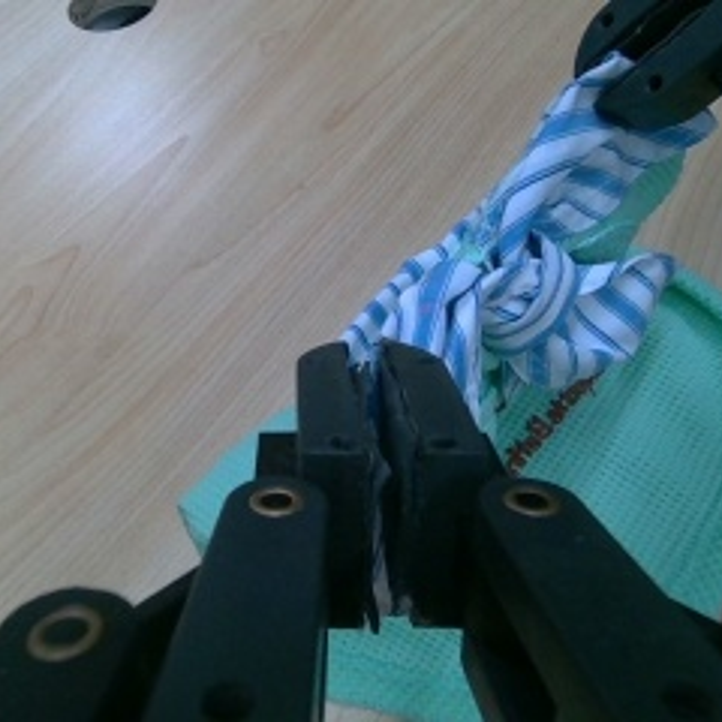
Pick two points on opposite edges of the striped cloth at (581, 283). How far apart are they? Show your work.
Actual size ≈ 4.6 cm
Endpoints: (487, 196), (639, 337)
Apparent size = sqrt((639 - 487)^2 + (337 - 196)^2) = 207 px
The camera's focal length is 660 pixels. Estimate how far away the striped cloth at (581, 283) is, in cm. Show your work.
Distance from the camera = focal length * actual size / apparent size = 660 * 4.6 / 207 = 14.7 cm
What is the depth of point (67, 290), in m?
0.256
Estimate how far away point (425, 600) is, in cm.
7.9
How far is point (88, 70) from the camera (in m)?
0.322
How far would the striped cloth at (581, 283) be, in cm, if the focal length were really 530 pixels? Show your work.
Distance from the camera = focal length * actual size / apparent size = 530 * 4.6 / 207 = 11.8 cm
